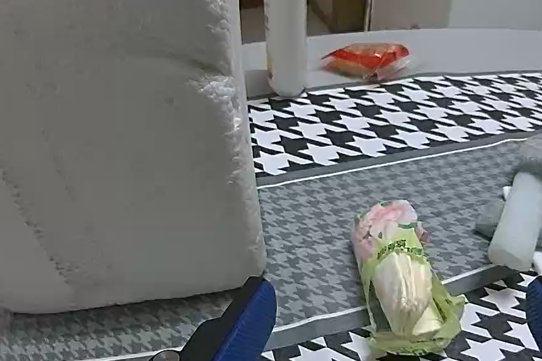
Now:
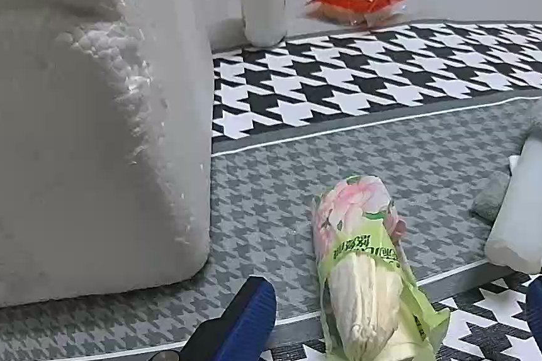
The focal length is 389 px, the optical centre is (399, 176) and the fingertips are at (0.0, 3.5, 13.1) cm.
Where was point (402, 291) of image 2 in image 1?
[431, 279]
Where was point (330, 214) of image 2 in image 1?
[371, 228]
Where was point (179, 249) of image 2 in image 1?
[249, 256]
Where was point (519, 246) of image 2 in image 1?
[513, 252]
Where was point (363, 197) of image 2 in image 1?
[396, 214]
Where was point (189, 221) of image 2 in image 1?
[258, 234]
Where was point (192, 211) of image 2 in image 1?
[259, 226]
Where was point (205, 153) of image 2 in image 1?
[255, 184]
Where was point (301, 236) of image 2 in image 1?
[341, 251]
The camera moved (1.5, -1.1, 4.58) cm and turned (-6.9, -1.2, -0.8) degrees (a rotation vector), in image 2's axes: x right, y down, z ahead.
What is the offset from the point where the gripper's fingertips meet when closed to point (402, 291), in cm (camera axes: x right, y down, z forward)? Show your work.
Match in image 1: (431, 279)
Lens distortion: small
With the camera's turn undone = (431, 279) rotated by (6.9, 1.2, 0.8) degrees = (437, 231)
Parallax in y = 231 - 291 = -60 px
Pixels from centre = 231 - 176 = 55 px
Depth = (focal length × move down - pixels from centre × move ahead) / parallax = (389 × (-1.1) - 55 × 4.58) / (-60) = (-427.9 - 251.9) / (-60) = -679.8 / (-60) = 11.3 cm
Right of the camera ≈ 0.1 cm
Down from the camera ≈ 3.5 cm
Offset = (right, down, depth) - fingertips = (0.1, 3.5, 11.3) - (0.0, 3.5, 13.1) = (0.1, 0.0, -1.8) cm
Between the fingers? yes
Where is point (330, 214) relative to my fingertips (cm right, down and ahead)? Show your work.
Match in image 1: (371, 228)
Lens distortion: small
With the camera's turn undone = (371, 228) rotated by (6.9, 1.2, 0.8) degrees = (379, 180)
Parallax in x = 379 - 330 = 49 px
Pixels from centre = 379 - 399 = -20 px
Depth = (focal length × move right - pixels from centre × move ahead) / parallax = (389 × 1.5 - (-20) × 4.58) / 49 = (583.5 - (-91.6)) / 49 = 675.1 / 49 = 13.8 cm
Right of the camera = (x - centre x) × depth / focal length = (330 - 399) × 13.8 / 389 = -2.4 cm
Down from the camera = (y - centre y) × depth / focal length = (214 - 176) × 13.8 / 389 = 1.3 cm
Offset = (right, down, depth) - fingertips = (-2.4, 1.3, 13.8) - (0.0, 3.5, 13.1) = (-2.4, -2.2, 0.7) cm
Between the fingers? maybe
